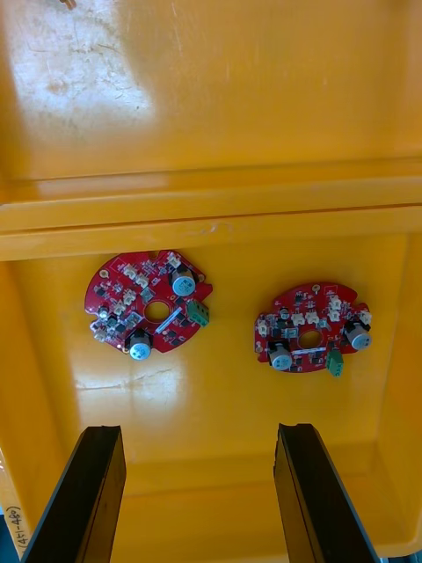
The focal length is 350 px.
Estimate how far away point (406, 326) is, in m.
0.28
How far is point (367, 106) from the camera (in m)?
0.23
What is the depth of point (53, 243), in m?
0.19
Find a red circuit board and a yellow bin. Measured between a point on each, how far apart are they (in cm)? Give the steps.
Red circuit board: at (110, 286), depth ≈ 24.9 cm
Yellow bin: at (263, 149), depth ≈ 23.5 cm
Offset in the image plane ≈ 14.3 cm
Depth offset = 24.9 − 23.5 = 1.4 cm
Distance = √(offset in the image plane² + depth offset²) = √(14.3² + 1.4²) = 14.4 cm
